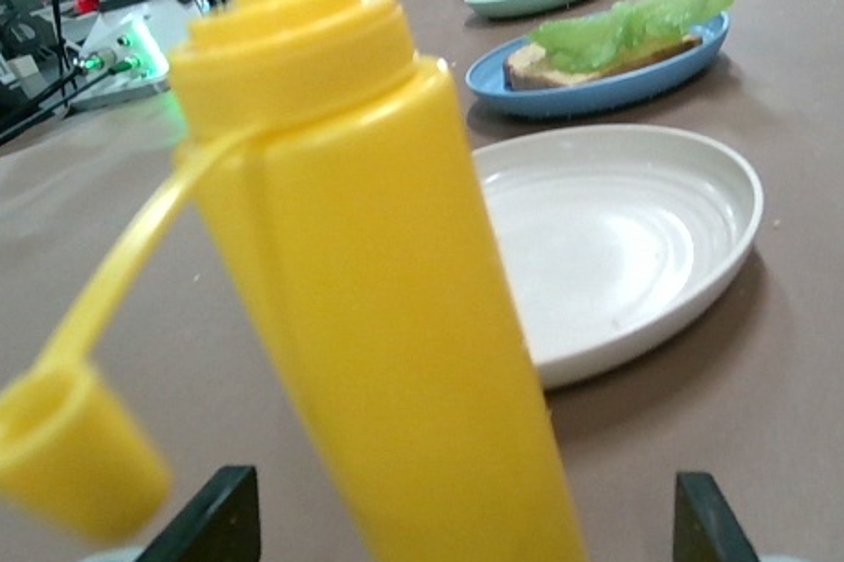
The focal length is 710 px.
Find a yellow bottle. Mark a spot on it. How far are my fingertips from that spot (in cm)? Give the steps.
Where the fingertips would meet: at (473, 486), depth ≈ 16.4 cm
Yellow bottle: at (345, 215), depth ≈ 10.0 cm
Forward = object depth − fingertip depth = 10.0 − 16.4 = -6.4 cm
Right of the fingertips ≈ -1.4 cm
Down from the fingertips ≈ -6.1 cm
Distance = √(forward² + right² + down²) = √((-6.4)² + (-1.4)² + (-6.1)²) = 9.0 cm
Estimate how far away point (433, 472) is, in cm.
12.4
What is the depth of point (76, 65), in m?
0.984
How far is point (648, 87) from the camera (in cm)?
46.1
